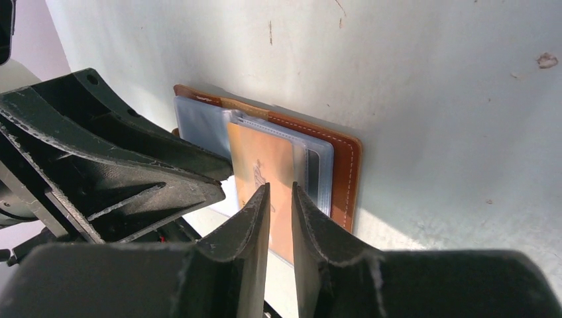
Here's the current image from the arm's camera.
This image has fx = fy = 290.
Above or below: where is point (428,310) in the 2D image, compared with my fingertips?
Below
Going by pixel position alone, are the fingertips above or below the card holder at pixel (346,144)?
Below
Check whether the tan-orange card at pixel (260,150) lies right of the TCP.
No
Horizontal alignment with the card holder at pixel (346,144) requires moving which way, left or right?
right
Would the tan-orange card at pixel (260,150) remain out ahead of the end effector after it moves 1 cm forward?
Yes
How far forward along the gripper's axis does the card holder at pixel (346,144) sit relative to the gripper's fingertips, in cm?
0.5
